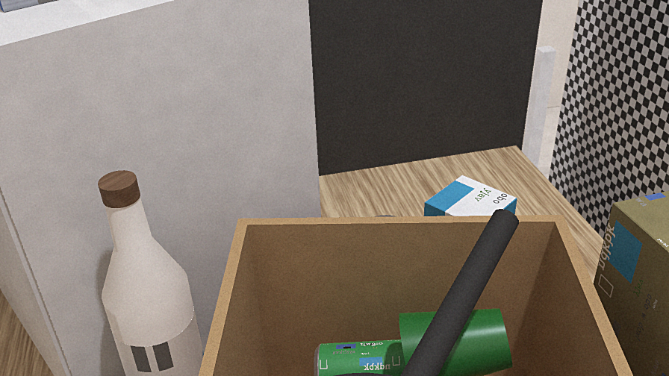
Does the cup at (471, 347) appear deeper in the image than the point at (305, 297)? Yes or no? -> No
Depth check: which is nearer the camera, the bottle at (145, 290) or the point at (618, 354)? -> The point at (618, 354)
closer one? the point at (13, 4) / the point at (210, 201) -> The point at (13, 4)
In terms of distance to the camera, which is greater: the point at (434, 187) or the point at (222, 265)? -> The point at (434, 187)
